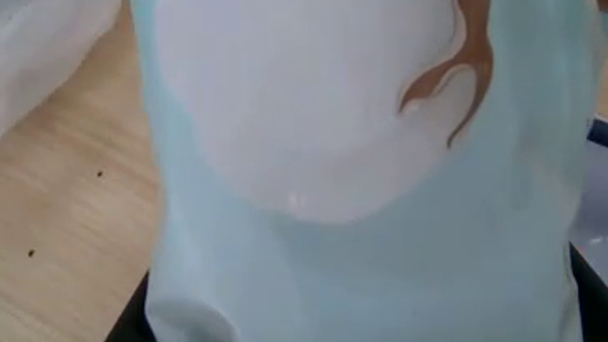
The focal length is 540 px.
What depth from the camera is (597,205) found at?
0.787 feet

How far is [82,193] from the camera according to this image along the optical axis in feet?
0.968

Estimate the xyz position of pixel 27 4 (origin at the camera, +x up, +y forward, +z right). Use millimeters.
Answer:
(81, 271, -134)

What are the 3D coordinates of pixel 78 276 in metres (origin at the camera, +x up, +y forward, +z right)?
(-0.052, 0.271, -0.112)

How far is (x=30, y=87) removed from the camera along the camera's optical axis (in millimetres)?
285

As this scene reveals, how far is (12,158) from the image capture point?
1.002ft

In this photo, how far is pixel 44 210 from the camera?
0.289m

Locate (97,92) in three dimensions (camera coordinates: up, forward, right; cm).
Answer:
(4.7, 33.1, -12.3)

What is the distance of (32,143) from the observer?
310 mm

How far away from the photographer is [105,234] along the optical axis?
28.3 cm

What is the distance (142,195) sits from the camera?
296mm

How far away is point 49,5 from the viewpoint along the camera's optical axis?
0.279 metres
